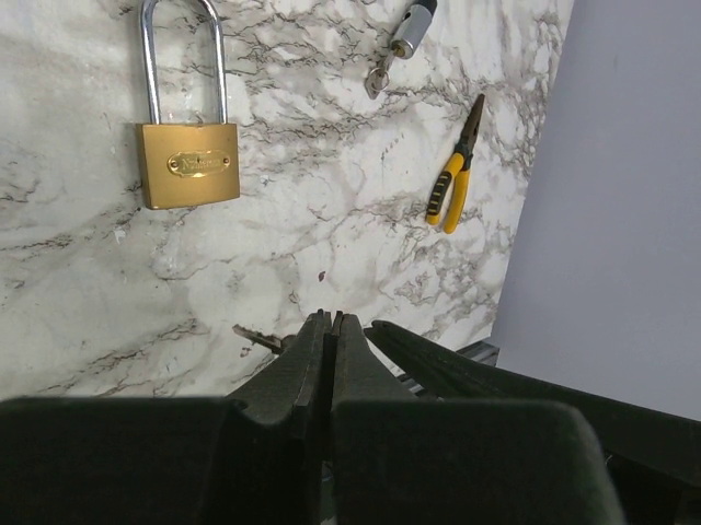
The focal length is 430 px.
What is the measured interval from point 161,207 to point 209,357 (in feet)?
0.391

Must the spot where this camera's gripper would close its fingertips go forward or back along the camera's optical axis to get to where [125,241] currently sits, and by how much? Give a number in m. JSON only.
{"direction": "forward", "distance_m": 0.088}

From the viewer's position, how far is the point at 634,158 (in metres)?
0.614

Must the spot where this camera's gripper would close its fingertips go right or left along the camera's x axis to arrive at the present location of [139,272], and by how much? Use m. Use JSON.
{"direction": "left", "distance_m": 0.118}

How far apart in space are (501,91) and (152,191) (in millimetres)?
458

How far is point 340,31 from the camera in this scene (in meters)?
0.312

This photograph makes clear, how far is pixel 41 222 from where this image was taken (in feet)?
0.673

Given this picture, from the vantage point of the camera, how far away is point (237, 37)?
254 mm

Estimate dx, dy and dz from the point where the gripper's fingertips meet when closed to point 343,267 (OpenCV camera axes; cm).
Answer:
(-0.3, -1.9, 24.1)

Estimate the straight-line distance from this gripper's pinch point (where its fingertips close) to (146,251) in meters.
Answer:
0.154

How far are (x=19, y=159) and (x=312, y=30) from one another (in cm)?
19.7

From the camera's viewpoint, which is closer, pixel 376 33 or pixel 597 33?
pixel 376 33

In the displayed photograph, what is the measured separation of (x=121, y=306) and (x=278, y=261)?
4.59 inches

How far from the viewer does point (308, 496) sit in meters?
0.070

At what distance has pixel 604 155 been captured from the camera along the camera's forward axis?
63.8cm

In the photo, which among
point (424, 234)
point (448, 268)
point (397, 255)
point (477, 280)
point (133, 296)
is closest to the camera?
point (133, 296)

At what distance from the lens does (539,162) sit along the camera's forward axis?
69.7cm

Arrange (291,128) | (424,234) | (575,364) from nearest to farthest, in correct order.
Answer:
(291,128) < (424,234) < (575,364)

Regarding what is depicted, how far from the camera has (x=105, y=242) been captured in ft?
0.754

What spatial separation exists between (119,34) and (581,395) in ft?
0.854

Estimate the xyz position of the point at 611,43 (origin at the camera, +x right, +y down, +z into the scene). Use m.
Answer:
(0.380, -0.332, 0.627)

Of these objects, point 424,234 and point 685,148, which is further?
point 685,148

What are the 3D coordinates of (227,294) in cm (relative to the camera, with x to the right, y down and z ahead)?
(-8.9, 1.9, 30.0)

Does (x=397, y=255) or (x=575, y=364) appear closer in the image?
(x=397, y=255)

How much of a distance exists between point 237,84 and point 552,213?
57.9 centimetres

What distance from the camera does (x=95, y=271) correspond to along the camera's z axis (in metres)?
0.230

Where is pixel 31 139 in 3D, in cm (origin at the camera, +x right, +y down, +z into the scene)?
(-14.7, -5.9, 19.3)
